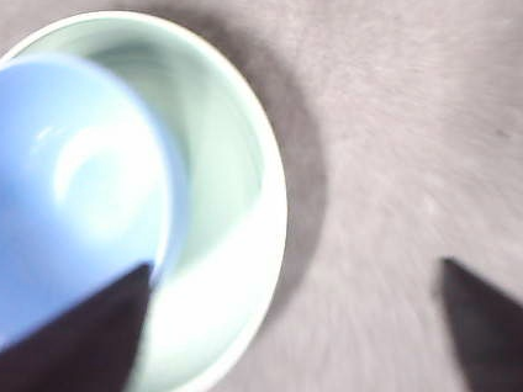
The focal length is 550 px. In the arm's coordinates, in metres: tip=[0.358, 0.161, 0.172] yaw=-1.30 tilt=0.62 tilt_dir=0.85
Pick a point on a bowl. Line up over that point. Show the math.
Bowl: at (40, 195)
Spot straight below the gripper: (407, 249)
Error right in the picture ≈ -0.189 m
Error up in the picture ≈ 0.025 m
Picture right, in the arm's axes = (cos(yaw), sin(yaw)) = (cos(-1.30), sin(-1.30)) = (0.267, -0.964)
Picture up, in the arm's axes = (-sin(yaw), cos(yaw)) = (0.964, 0.267)
Move = error right · picture right + error up · picture up = -0.189 · (0.267, -0.964) + 0.025 · (0.964, 0.267) = (-0.026, 0.189) m
New position = tip + move = (0.358, 0.161) + (-0.026, 0.189) = (0.332, 0.350) m
Length of the move = √((-0.026)² + 0.189²) = 0.191 m
Lined up to begin with (within 0.02 m)? 0.191 ≥ 0.02, so no
